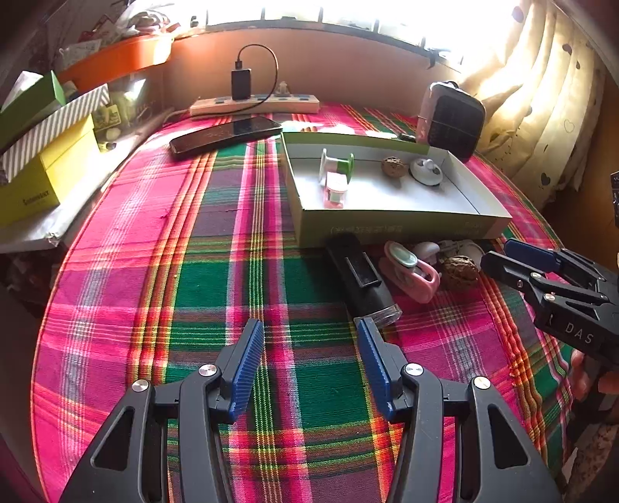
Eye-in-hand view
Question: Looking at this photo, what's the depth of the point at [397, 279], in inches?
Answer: Roughly 6.3 in from the viewpoint.

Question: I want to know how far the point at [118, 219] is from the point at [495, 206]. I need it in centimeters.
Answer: My estimate is 41.1 cm.

